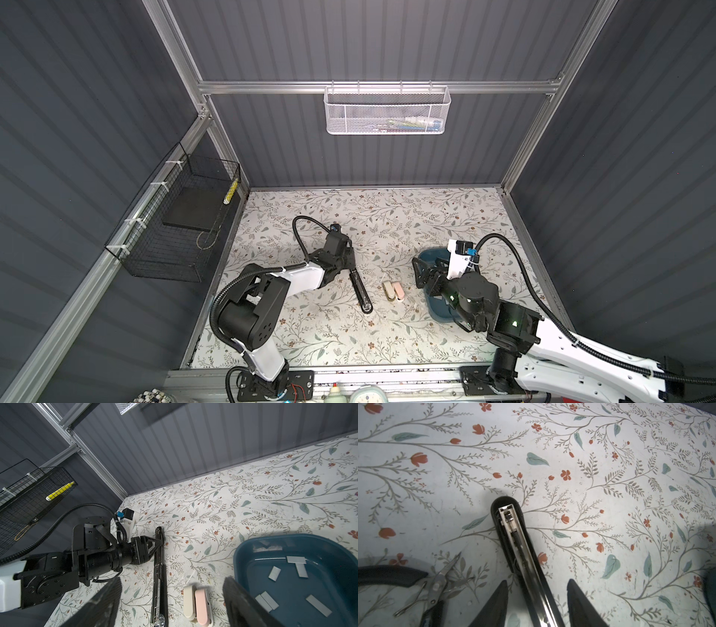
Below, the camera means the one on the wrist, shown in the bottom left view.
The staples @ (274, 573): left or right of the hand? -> Right
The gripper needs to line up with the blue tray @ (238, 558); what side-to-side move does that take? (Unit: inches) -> 5.5 in to the right
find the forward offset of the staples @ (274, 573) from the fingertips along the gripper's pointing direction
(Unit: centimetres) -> Approx. 11.2 cm
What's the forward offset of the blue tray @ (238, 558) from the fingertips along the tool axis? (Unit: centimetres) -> Approx. 13.0 cm
